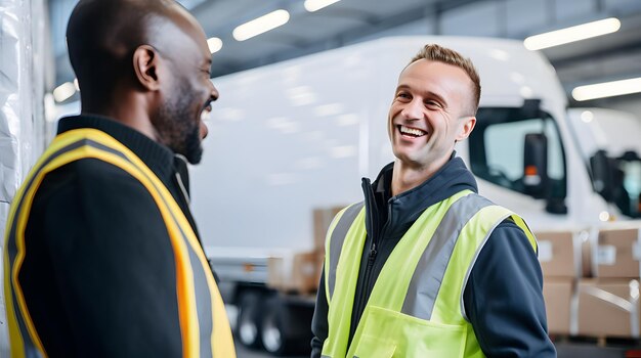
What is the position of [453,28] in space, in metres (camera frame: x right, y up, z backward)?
(2.35, 2.68, -13.59)

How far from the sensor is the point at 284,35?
15.1m

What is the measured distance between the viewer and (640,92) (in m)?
18.3

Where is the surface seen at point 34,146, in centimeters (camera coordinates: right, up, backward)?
(-72, 8, -193)

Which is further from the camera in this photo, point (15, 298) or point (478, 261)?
point (478, 261)

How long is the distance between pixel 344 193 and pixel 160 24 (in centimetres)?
521

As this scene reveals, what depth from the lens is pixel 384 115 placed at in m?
5.98

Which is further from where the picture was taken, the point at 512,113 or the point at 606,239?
the point at 512,113

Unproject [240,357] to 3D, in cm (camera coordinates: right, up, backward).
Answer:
(-80, -178, -765)

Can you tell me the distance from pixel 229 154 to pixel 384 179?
19.2ft

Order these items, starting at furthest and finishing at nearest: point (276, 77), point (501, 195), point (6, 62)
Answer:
point (276, 77), point (501, 195), point (6, 62)

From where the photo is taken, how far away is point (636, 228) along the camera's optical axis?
4.52 metres

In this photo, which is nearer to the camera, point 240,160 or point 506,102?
point 506,102

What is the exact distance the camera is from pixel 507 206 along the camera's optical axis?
591cm

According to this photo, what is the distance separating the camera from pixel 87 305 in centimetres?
98

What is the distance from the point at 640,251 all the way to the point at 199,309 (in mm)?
3993

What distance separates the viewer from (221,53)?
16.8 m

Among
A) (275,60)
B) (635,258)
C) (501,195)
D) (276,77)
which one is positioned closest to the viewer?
(635,258)

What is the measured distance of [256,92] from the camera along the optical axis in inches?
292

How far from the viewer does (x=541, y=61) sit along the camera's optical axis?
20.9ft

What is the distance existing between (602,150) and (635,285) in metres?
3.16

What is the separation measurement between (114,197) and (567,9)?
12.2 m

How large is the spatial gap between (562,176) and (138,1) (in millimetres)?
5420
